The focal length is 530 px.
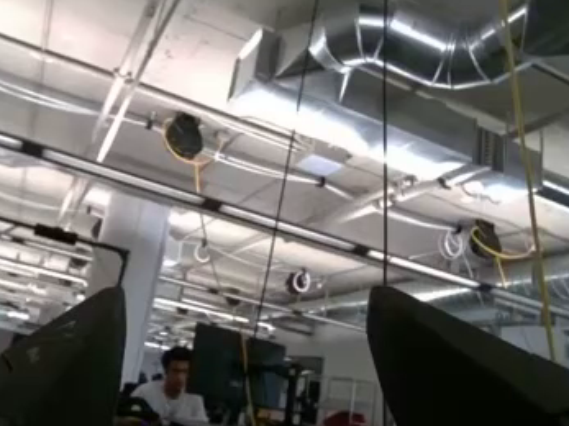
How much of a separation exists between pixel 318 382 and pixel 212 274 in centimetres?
156.7

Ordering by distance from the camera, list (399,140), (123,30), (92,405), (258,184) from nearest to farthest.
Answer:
(92,405) → (123,30) → (399,140) → (258,184)

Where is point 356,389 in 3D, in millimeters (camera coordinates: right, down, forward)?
(687, 1725, 5300)

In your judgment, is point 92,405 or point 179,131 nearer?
point 92,405

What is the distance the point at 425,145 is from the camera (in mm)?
3032

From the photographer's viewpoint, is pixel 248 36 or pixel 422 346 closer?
pixel 422 346

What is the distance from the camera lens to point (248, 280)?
5.783m

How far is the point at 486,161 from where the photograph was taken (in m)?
3.166

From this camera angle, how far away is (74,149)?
392.4 centimetres

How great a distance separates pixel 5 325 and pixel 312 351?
10.134 ft

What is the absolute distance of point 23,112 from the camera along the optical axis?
3.521 metres

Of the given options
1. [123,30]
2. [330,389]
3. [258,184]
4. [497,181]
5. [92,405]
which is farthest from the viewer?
[330,389]

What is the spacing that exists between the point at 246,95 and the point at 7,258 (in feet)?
10.138

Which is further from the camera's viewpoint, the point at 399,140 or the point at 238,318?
the point at 238,318

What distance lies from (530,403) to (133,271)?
4489 millimetres

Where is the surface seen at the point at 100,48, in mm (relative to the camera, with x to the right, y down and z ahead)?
(-1028, -926, 2875)

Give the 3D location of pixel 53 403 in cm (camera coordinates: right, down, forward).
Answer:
(-2.9, 2.4, 6.3)

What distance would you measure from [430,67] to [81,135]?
2432 millimetres

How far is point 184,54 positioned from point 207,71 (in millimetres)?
184

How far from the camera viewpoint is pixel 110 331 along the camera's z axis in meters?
0.086

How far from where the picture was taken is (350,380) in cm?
529.8

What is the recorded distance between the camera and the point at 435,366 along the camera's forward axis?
0.282ft

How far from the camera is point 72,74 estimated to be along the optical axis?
3.094 m
